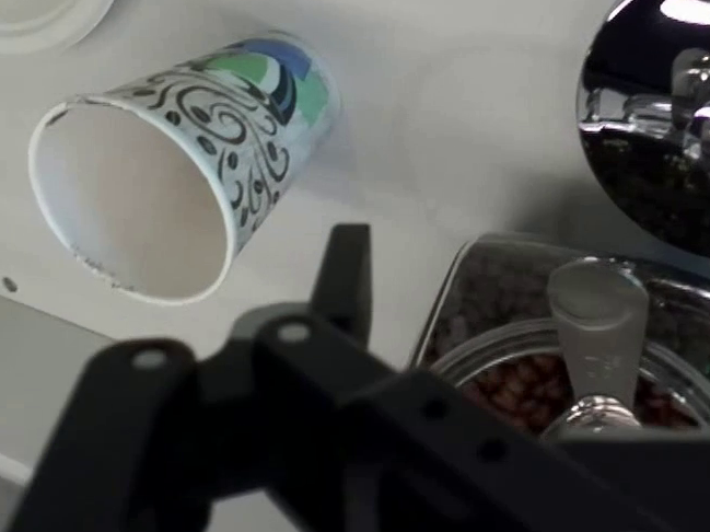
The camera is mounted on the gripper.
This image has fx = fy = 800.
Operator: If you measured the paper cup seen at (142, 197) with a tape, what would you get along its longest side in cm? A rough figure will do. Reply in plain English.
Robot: Probably 11 cm.
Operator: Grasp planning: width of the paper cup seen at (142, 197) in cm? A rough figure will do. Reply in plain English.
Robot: That'd be about 7 cm.
